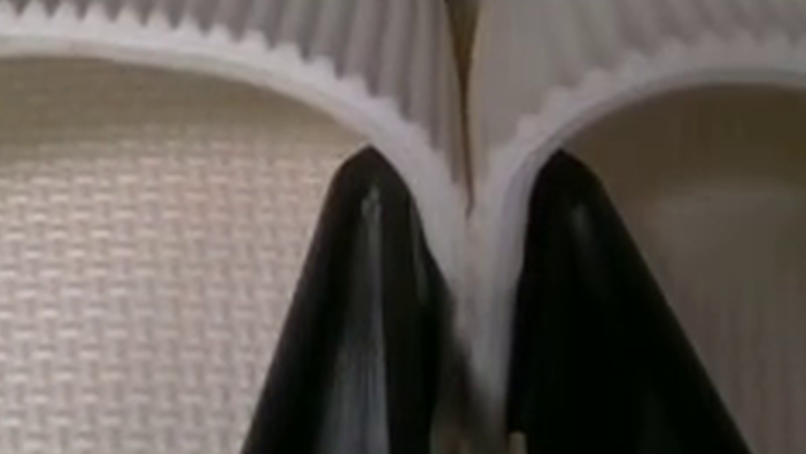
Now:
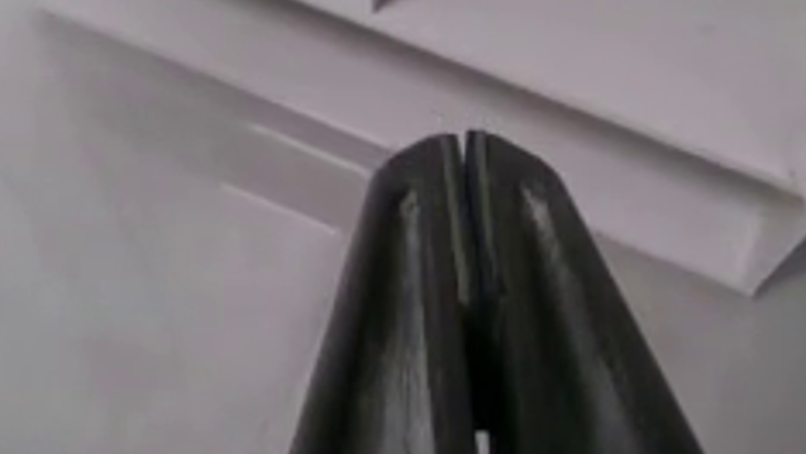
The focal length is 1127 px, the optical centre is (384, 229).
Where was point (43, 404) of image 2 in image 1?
out of view
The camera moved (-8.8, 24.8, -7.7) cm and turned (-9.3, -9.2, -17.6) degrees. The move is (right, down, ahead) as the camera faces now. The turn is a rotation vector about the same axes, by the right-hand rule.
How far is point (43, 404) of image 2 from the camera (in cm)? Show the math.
In image 1: out of view, so can't triangulate
Depth by eye ≈ 64.1 cm
